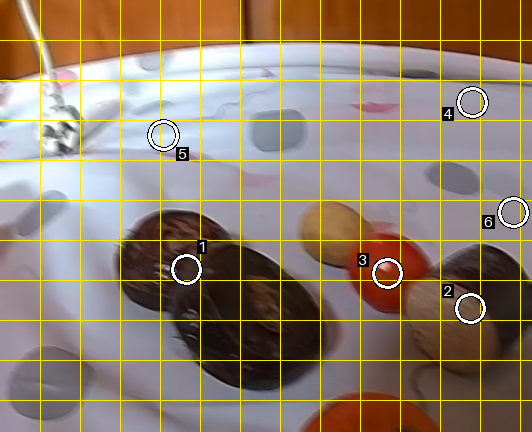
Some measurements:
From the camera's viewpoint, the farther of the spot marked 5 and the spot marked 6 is the spot marked 5.
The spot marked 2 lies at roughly 12 cm from the camera.
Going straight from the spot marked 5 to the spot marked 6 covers 20 cm.
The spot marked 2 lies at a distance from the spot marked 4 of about 26 cm.
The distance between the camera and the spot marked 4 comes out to 34 cm.
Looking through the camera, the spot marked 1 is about 14 cm away.
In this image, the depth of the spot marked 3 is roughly 15 cm.
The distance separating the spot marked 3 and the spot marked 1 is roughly 7 cm.
